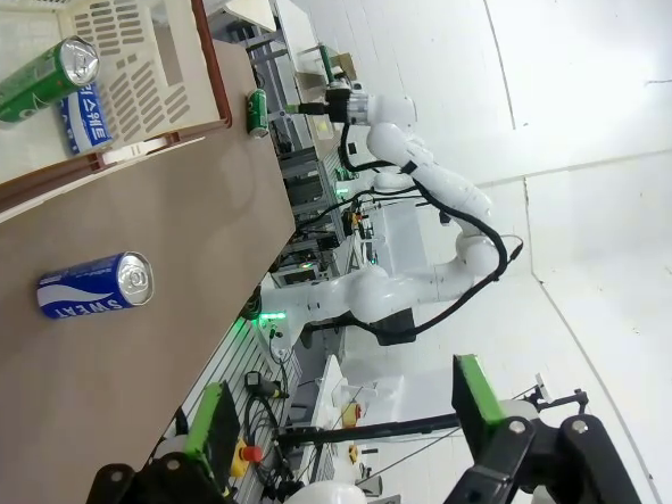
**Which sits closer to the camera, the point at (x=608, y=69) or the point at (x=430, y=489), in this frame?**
point at (x=430, y=489)

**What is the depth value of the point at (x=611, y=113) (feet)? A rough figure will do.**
12

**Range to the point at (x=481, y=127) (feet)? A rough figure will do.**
14

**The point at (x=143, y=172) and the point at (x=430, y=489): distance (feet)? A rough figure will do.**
8

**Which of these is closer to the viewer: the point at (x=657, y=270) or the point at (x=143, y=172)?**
point at (x=143, y=172)

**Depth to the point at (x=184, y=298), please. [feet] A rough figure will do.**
2

